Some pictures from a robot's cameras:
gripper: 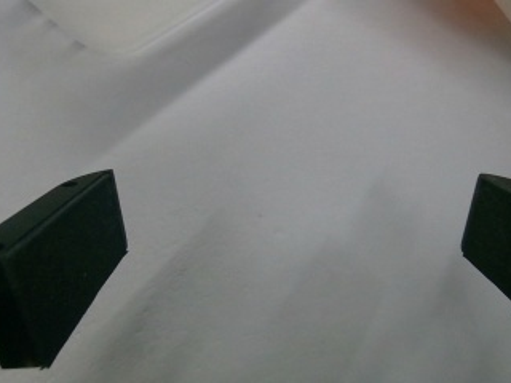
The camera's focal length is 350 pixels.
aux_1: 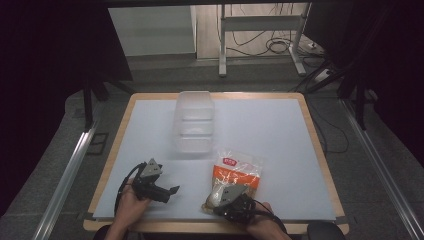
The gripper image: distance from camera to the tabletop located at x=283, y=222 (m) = 0.127
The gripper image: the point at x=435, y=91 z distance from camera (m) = 0.155
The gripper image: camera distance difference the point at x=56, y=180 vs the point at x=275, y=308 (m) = 0.026
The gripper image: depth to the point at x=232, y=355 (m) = 0.107
